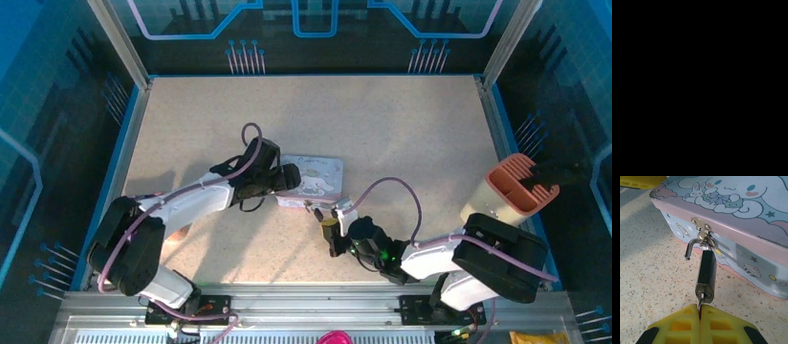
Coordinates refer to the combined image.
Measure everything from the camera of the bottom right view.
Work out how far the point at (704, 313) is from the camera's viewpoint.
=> About 7.6 centimeters from the camera.
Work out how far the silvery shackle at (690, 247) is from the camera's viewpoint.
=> About 12.0 centimeters from the camera.
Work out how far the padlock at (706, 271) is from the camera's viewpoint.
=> About 9.2 centimeters from the camera.
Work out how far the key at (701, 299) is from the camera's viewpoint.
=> About 9.3 centimeters from the camera.
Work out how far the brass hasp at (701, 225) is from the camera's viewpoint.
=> About 11.9 centimeters from the camera.
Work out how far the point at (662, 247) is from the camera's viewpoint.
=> About 20.8 centimeters from the camera.
